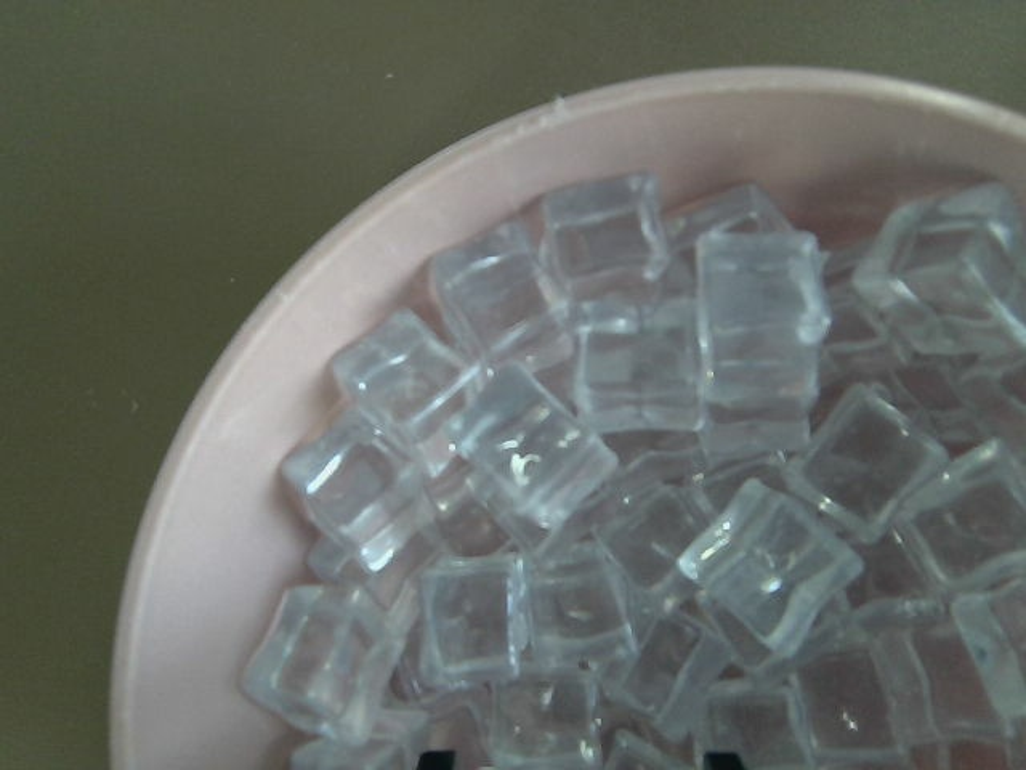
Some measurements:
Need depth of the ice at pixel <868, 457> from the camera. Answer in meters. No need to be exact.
0.14 meters.
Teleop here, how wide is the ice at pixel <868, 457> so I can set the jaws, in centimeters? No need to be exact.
2 centimeters.
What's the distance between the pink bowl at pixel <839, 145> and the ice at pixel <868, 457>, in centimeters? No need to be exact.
6 centimeters.
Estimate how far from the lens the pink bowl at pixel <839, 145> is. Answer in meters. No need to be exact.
0.13 meters.
